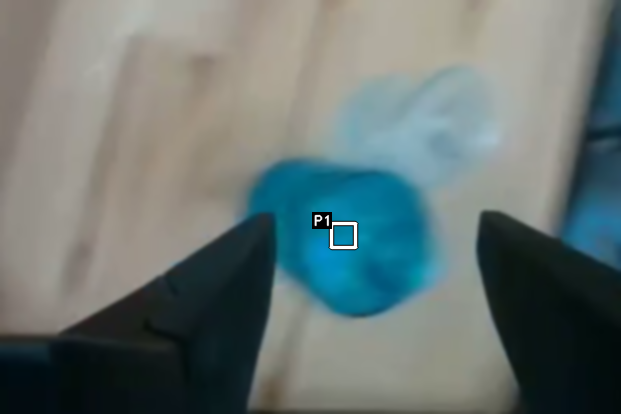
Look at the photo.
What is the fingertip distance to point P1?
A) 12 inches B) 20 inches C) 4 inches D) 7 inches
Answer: C)
